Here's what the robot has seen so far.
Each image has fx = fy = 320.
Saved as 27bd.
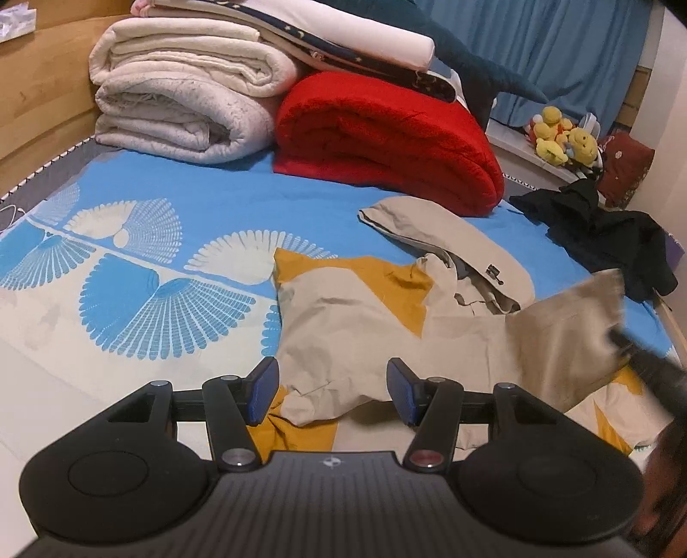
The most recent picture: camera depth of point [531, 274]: 24.8 inches
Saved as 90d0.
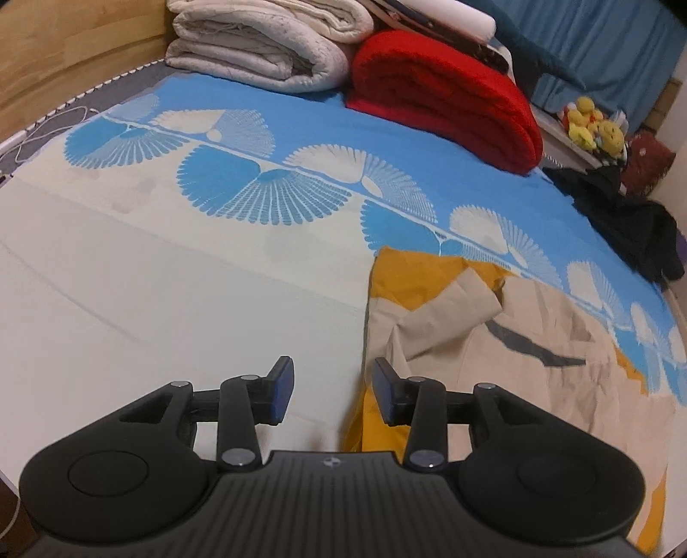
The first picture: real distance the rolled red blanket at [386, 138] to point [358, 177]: 4.9 inches
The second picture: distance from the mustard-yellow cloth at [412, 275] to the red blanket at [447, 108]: 22.6 inches
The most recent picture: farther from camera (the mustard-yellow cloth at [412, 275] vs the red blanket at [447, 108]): the red blanket
